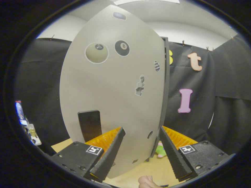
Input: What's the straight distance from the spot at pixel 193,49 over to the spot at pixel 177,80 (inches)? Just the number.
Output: 21.7
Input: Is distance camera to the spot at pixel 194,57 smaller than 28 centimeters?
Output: no
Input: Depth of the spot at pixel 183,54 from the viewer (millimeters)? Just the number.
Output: 721
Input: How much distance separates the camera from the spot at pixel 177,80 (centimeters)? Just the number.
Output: 78.0
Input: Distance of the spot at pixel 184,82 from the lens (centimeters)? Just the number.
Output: 74.8
